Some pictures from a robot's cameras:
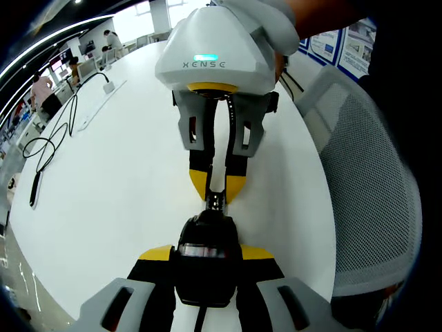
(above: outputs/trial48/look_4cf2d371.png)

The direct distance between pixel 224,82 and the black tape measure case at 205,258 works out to 10.1 cm.
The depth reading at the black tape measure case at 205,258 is 8.0 cm.
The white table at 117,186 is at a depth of 20.2 cm.
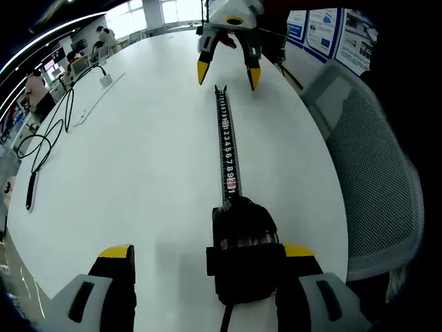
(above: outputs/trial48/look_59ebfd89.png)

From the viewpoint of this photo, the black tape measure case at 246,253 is 7.6 cm away.
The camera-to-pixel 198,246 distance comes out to 15.0 cm.
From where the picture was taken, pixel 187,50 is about 47.0 cm away.
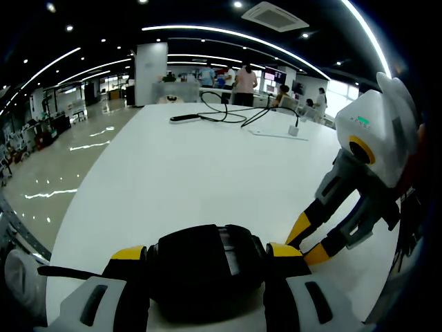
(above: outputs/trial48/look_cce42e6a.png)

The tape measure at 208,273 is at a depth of 5.7 cm.
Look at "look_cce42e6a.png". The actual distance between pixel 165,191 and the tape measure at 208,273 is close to 17.3 cm.
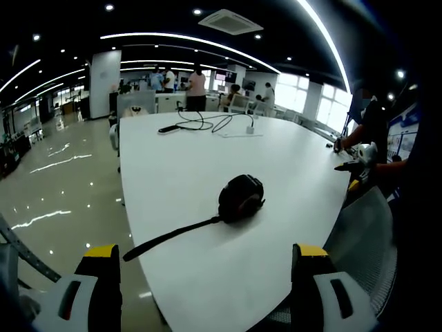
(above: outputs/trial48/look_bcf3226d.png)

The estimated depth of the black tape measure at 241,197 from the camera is 23.9 cm.
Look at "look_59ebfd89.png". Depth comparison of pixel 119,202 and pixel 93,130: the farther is pixel 93,130.
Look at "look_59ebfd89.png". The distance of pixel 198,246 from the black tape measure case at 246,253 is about 8.9 cm.
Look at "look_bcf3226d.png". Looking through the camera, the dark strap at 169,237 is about 23.3 cm away.
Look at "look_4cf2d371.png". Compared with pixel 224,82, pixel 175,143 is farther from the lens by 17.6 cm.
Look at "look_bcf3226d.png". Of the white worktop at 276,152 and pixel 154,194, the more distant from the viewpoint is the white worktop at 276,152.
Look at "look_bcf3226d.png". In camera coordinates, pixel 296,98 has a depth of 418.0 cm.
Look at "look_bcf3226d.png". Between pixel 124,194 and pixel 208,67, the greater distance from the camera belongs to pixel 208,67.
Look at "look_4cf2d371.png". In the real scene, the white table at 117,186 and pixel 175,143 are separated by 12.3 cm, point to point.
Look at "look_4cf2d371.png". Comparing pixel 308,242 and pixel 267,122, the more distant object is pixel 267,122.
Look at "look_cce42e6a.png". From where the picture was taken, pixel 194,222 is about 17.6 cm away.
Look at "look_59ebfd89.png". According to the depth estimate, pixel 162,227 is 15.9 cm from the camera.
